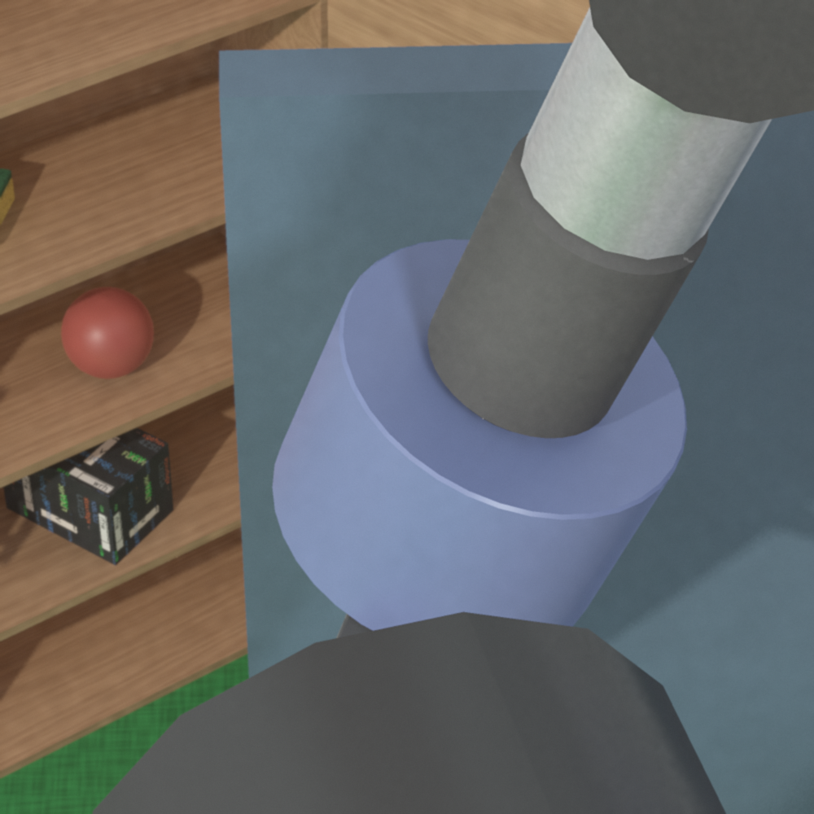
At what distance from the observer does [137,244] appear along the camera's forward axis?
157.2 centimetres

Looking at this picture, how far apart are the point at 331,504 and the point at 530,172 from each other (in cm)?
9.2

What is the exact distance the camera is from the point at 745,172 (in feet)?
1.883

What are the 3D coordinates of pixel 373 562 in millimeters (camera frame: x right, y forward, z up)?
(-7, 495, -34)

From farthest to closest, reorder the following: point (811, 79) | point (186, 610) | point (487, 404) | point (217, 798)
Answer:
point (186, 610) → point (487, 404) → point (811, 79) → point (217, 798)

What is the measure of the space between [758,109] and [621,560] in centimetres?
28.1

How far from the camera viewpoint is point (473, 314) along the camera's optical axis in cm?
47.2

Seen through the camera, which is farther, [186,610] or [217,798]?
[186,610]

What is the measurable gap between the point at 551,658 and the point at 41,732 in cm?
162.4

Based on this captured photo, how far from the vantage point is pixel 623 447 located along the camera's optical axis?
495 mm

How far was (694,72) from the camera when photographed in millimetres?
404

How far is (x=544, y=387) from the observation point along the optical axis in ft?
1.551

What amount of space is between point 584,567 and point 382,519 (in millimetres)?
46

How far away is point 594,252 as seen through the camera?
1.467 ft

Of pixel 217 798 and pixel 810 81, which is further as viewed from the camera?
pixel 810 81

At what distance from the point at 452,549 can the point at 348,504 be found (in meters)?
0.026

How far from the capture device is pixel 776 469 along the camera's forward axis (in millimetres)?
647

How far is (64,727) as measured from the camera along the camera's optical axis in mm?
1846

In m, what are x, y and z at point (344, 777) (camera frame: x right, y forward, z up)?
(-0.007, 0.248, -0.041)

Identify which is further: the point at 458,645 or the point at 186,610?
the point at 186,610

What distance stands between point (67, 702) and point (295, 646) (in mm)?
1216

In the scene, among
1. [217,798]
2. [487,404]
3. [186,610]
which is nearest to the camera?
[217,798]

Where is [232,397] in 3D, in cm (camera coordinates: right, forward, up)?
(-14.7, 191.2, 0.8)
